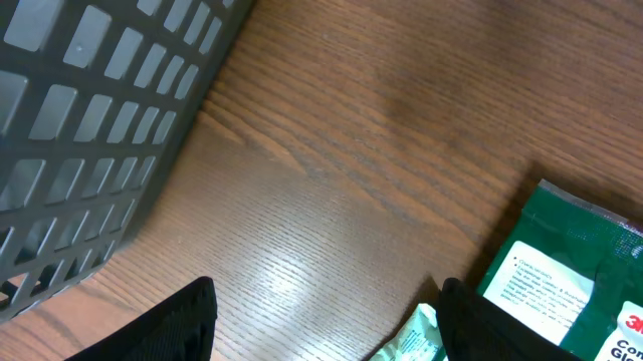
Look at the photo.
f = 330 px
- Where should a highlight box go to cover the grey basket seen at 111,61, left or right?
- left
- In a horizontally flipped, selfie-style version of this photo, is the grey basket seen at 111,61 on the right or left?
- right
